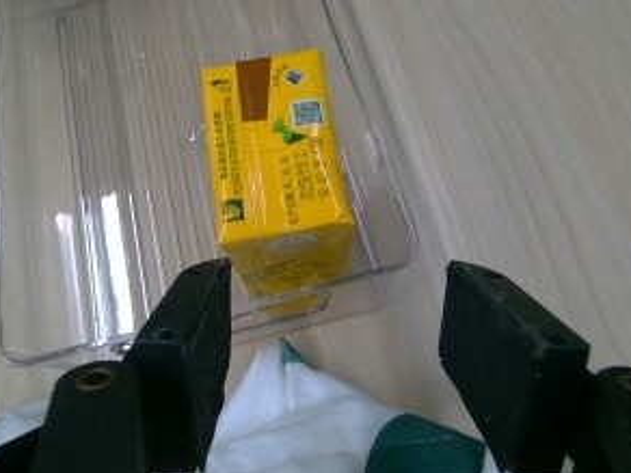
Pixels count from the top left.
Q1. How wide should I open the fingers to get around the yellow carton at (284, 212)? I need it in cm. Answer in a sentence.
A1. The width of the yellow carton at (284, 212) is 3.7 cm.

